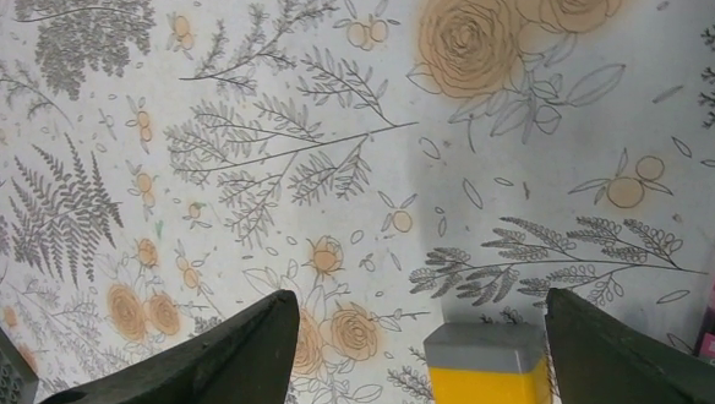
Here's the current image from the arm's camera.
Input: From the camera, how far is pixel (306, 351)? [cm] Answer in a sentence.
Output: Seen from the camera, pixel (306, 351) lies at a depth of 27.1 cm.
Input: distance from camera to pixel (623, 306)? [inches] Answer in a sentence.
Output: Seen from the camera, pixel (623, 306) lies at a depth of 6.8 in.
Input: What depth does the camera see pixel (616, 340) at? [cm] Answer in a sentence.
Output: From the viewpoint of this photo, pixel (616, 340) is 9.2 cm away.
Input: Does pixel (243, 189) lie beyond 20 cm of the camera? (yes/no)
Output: yes
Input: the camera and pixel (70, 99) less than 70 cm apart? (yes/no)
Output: yes
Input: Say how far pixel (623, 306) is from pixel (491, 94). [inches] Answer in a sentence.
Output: Pixel (623, 306) and pixel (491, 94) sit about 3.5 in from each other.
